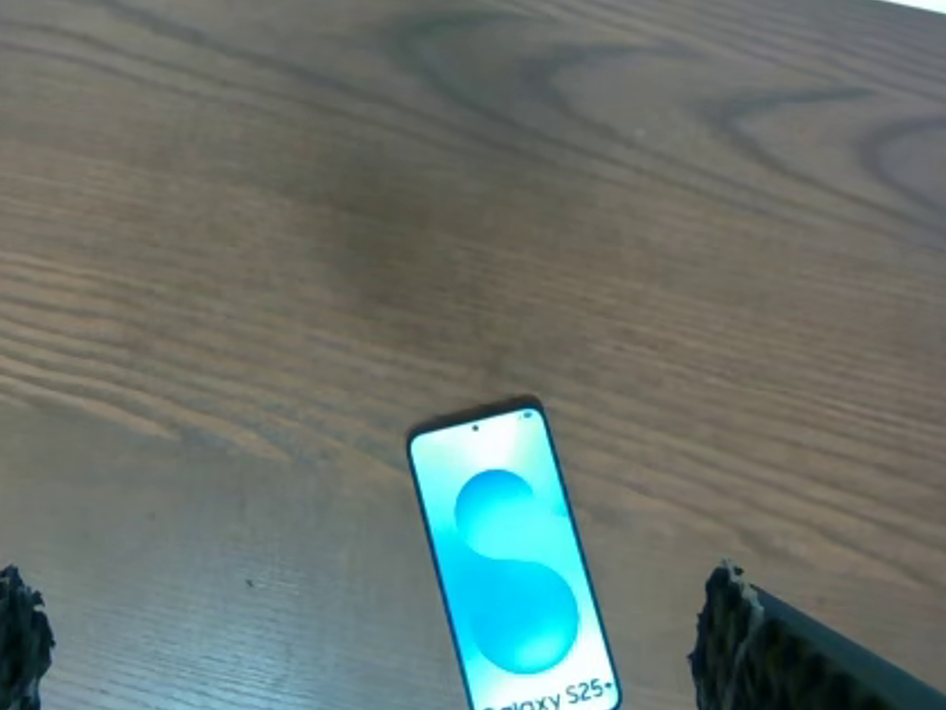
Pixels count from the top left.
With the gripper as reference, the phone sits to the right.
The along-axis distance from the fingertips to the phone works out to 20.2 cm.
